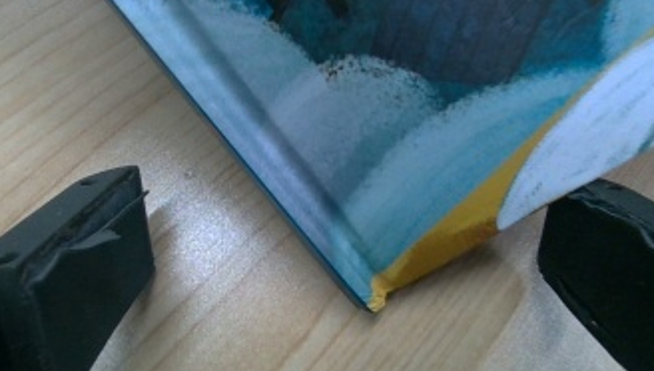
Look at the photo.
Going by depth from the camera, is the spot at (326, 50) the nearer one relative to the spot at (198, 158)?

Yes

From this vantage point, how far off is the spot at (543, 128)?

0.082 metres

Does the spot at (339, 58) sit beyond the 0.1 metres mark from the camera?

No

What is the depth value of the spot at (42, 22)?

0.117 metres

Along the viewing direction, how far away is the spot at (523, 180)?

0.085 metres

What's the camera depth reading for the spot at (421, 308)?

0.099 metres

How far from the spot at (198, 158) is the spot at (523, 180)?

0.074 metres

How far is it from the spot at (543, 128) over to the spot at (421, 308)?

0.046 metres

